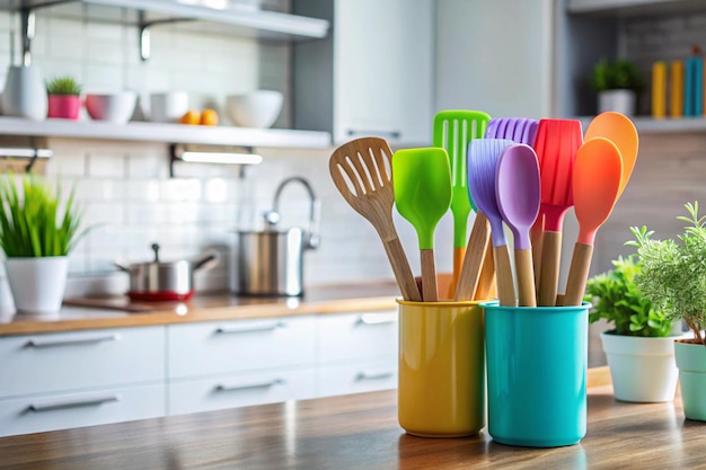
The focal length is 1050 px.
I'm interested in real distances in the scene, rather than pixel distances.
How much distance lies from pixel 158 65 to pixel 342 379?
58.4 inches

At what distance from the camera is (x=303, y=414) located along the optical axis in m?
1.77

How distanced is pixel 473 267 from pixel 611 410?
42 cm

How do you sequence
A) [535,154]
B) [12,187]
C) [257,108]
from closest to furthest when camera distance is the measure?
[535,154] → [12,187] → [257,108]

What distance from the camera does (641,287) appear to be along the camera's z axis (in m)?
1.68

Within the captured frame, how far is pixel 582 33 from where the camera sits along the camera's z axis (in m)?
4.73

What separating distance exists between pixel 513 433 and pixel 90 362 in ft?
6.99

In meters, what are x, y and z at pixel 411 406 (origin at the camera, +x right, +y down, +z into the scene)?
(0.09, 0.26, 1.59)

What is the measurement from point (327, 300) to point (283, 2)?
1472mm

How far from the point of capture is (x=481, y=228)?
5.28 feet

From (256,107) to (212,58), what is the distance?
1.27ft

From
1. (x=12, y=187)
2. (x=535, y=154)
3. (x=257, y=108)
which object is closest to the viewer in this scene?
(x=535, y=154)

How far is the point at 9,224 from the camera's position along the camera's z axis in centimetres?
357

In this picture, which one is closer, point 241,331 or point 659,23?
point 241,331

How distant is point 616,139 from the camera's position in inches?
66.2

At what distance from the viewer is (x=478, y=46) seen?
482 cm

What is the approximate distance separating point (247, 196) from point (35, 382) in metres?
1.55

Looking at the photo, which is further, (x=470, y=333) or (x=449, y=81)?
(x=449, y=81)

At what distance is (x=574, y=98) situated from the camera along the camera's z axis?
4.66m

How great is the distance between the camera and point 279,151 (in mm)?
4688

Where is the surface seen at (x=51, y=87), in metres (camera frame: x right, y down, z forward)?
(-1.08, -0.53, 3.77)

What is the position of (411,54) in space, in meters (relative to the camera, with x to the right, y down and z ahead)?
(0.26, -0.82, 4.80)
